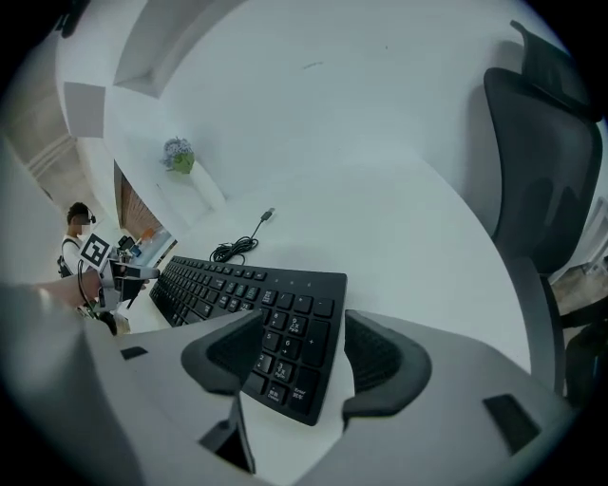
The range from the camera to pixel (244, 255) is 23.9cm.
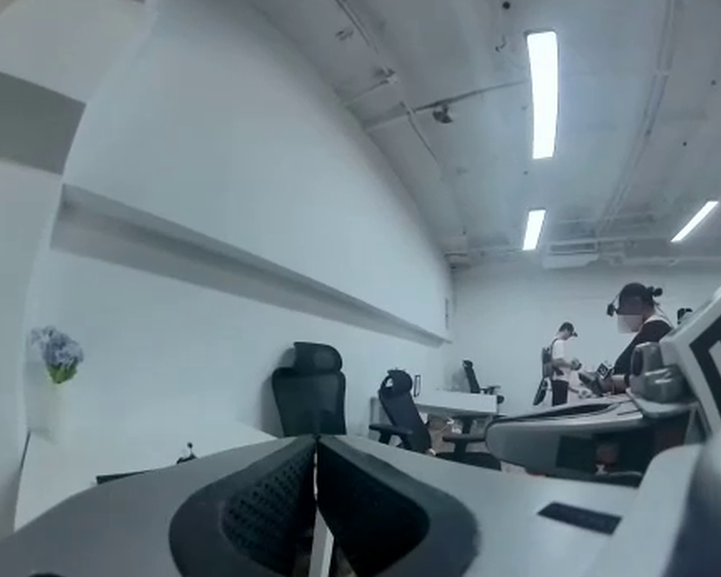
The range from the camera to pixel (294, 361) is 119.9cm.
